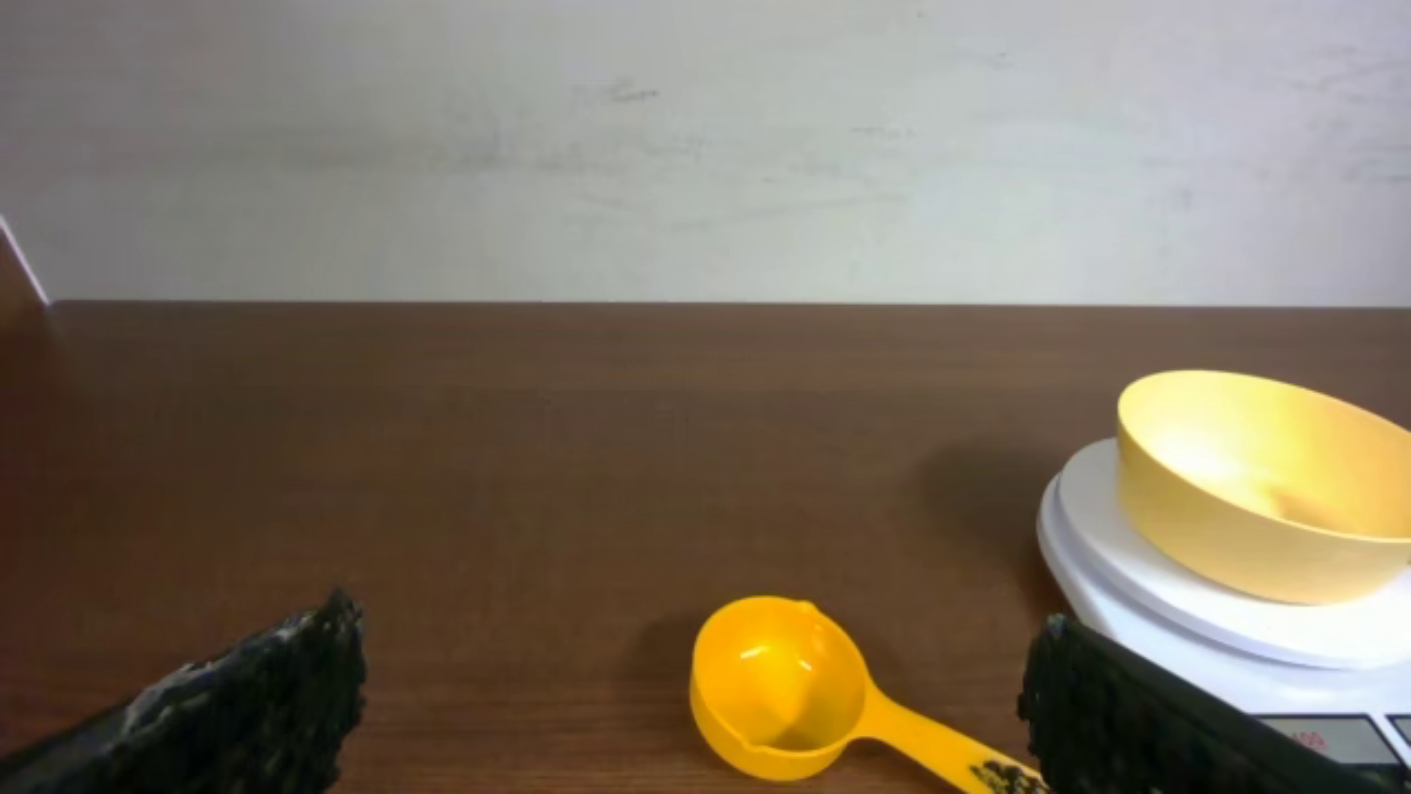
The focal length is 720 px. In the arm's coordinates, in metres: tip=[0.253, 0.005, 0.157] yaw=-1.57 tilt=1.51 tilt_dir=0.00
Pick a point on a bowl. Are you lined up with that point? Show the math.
Bowl: pixel (1266, 470)
Spot straight below the gripper: below the picture
Gap right in the picture ≈ 0.265 m
Gap up in the picture ≈ 0.210 m
Picture right, in the arm's axes = (cos(yaw), sin(yaw)) = (cos(-1.57), sin(-1.57)) = (0.001, -1.000)
Picture up, in the arm's axes = (-sin(yaw), cos(yaw)) = (1.000, 0.001)
Move = gap right × picture right + gap up × picture up = 0.265 × (0.001, -1.000) + 0.210 × (1.000, 0.001) = (0.210, -0.265) m
New position = tip + move = (0.253, 0.005) + (0.210, -0.265) = (0.463, -0.260) m
Distance to move = √(0.210² + (-0.265)²) = 0.338 m
Lined up (within 0.02 m)? 0.338 ≥ 0.02, so no
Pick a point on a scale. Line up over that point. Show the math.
Scale: pixel (1306, 664)
Spot straight below the gripper: below the picture
Gap right in the picture ≈ 0.225 m
Gap up in the picture ≈ 0.117 m
Picture right, in the arm's axes = (cos(yaw), sin(yaw)) = (cos(-1.57), sin(-1.57)) = (0.001, -1.000)
Picture up, in the arm's axes = (-sin(yaw), cos(yaw)) = (1.000, 0.001)
Move = gap right × picture right + gap up × picture up = 0.225 × (0.001, -1.000) + 0.117 × (1.000, 0.001) = (0.117, -0.225) m
New position = tip + move = (0.253, 0.005) + (0.117, -0.225) = (0.370, -0.220) m
Distance to move = √(0.117² + (-0.225)²) = 0.254 m
Lined up to begin with (within 0.02 m)? 0.254 ≥ 0.02, so no
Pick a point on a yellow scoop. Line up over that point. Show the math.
Yellow scoop: pixel (785, 695)
Spot straight below the gripper: below the picture
Gap right in the picture ≈ 0.031 m
Gap up in the picture ≈ 0.119 m
Picture right, in the arm's axes = (cos(yaw), sin(yaw)) = (cos(-1.57), sin(-1.57)) = (0.001, -1.000)
Picture up, in the arm's axes = (-sin(yaw), cos(yaw)) = (1.000, 0.001)
Move = gap right × picture right + gap up × picture up = 0.031 × (0.001, -1.000) + 0.119 × (1.000, 0.001) = (0.119, -0.031) m
New position = tip + move = (0.253, 0.005) + (0.119, -0.031) = (0.372, -0.026) m
Distance to move = √(0.119² + (-0.031)²) = 0.123 m
Lined up to begin with (within 0.02 m)? 0.123 ≥ 0.02, so no
